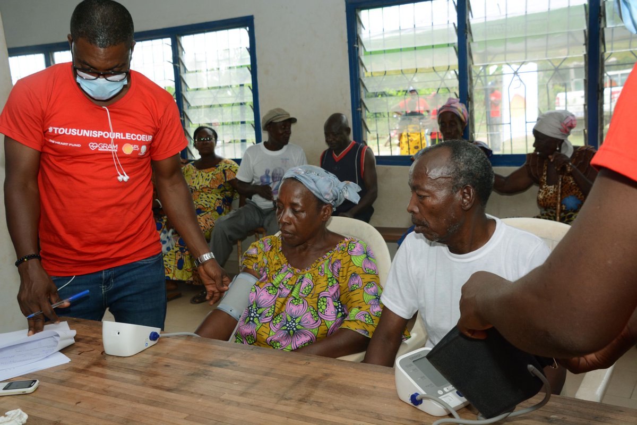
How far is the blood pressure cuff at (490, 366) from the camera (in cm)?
107.7
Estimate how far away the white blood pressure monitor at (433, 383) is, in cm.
120.4
